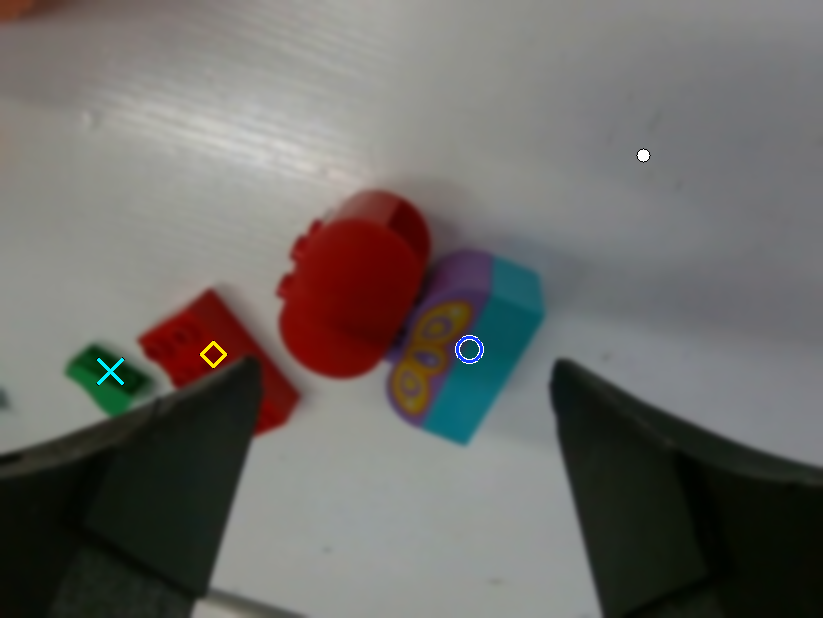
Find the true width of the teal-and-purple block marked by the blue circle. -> ~39 mm
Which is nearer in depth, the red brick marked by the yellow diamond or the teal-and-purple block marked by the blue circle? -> The teal-and-purple block
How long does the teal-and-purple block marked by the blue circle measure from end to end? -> ~68 mm
